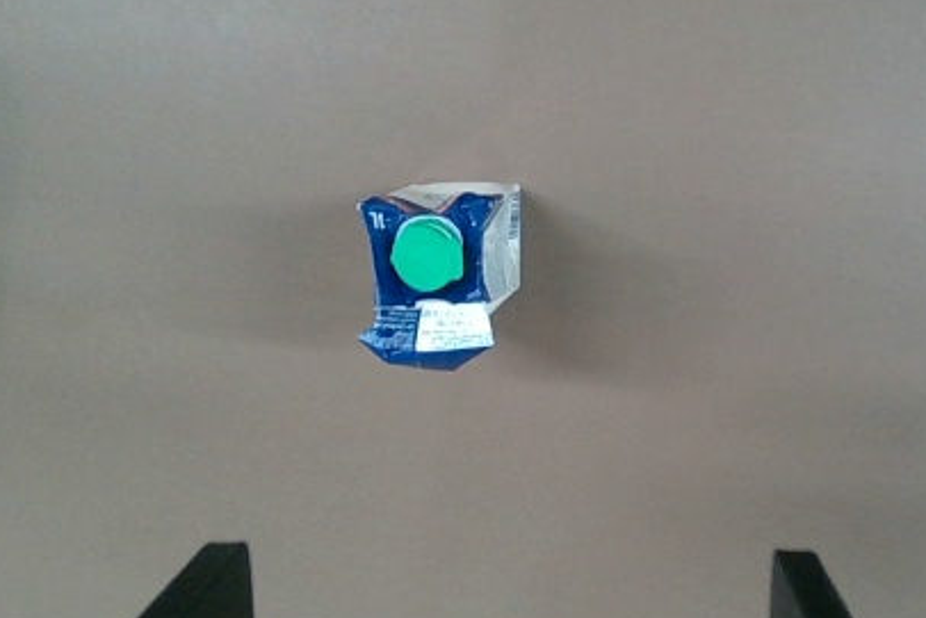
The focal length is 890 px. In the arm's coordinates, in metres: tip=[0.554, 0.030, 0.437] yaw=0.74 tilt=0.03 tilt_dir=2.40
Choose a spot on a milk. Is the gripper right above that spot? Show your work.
Milk: at (434, 274)
Spot straight below the gripper: (558, 281)
Offset right in the picture ~ -0.052 m
Offset up in the picture ~ 0.028 m
Picture right, in the arm's axes = (cos(yaw), sin(yaw)) = (cos(0.74), sin(0.74)) = (0.738, 0.674)
Picture up, in the arm's axes = (-sin(yaw), cos(yaw)) = (-0.674, 0.738)
Move = offset right * picture right + offset up * picture up = -0.052 * (0.738, 0.674) + 0.028 * (-0.674, 0.738) = (-0.057, -0.014) m
Target = tip + move = (0.554, 0.030) + (-0.057, -0.014) = (0.497, 0.016) m
Length of the move = sqrt((-0.057)**2 + (-0.014)**2) = 0.059 m
Lined up (within 0.02 m)? 0.059 >= 0.02, so no
